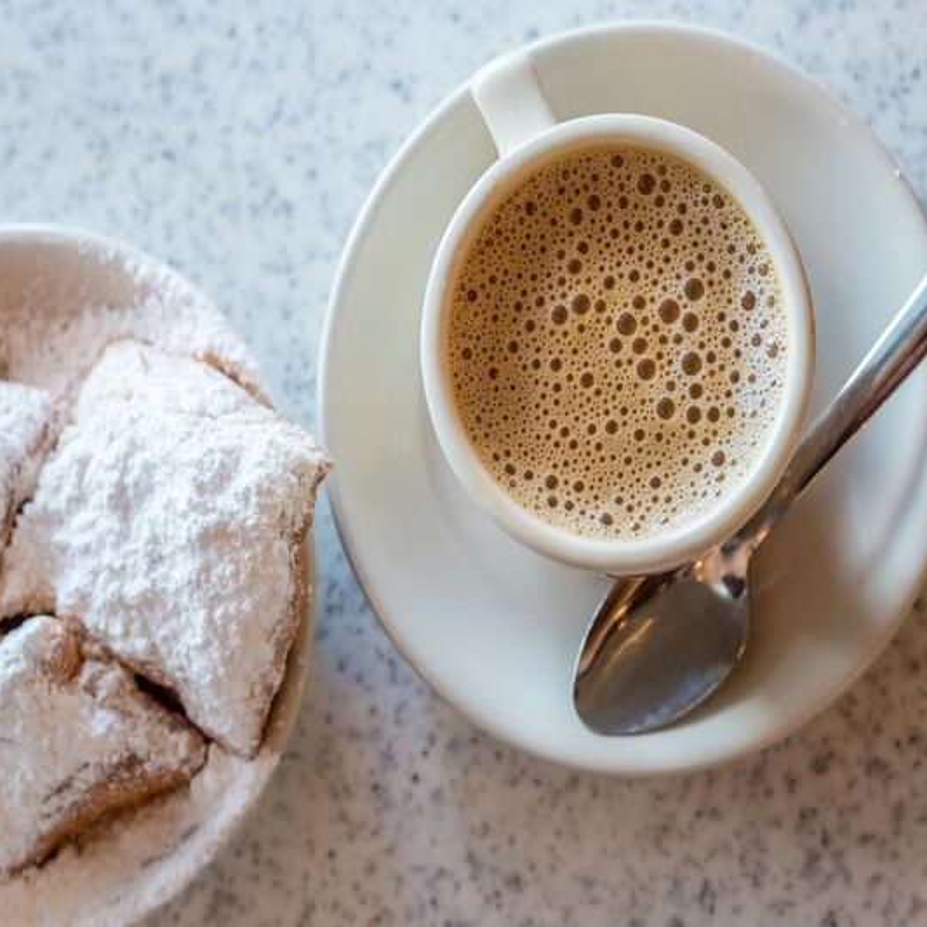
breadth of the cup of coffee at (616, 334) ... 7.8 cm.
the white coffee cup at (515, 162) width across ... 7.6 cm.
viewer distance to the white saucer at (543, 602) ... 47.2 cm.
